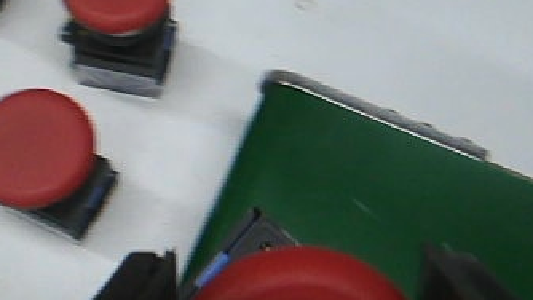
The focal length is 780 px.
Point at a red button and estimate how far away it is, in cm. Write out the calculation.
Location: (31, 141)
Endpoints: (30, 90), (30, 208)
Size in the image = 208 − 90 = 118 px
Actual size ≈ 3.7 cm
Depth = focal length × actual size / size in the image = 780 × 3.7 / 118 = 24.5 cm
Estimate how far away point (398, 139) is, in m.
0.26
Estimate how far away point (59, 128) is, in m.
0.24
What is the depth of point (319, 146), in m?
0.26
